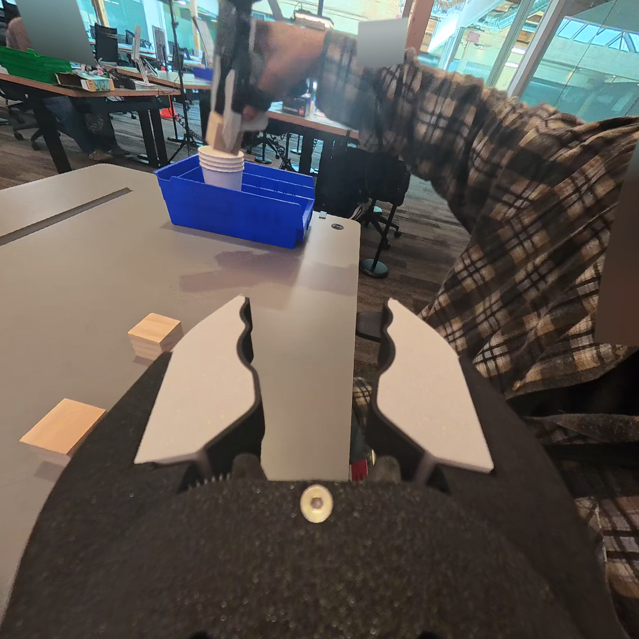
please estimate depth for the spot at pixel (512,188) 34.6 centimeters
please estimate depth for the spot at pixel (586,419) 22.7 centimeters
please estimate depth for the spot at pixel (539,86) 279.5 centimeters
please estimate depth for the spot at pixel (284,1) 447.1 centimeters
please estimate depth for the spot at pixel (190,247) 52.0 centimeters
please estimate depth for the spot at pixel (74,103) 178.6 centimeters
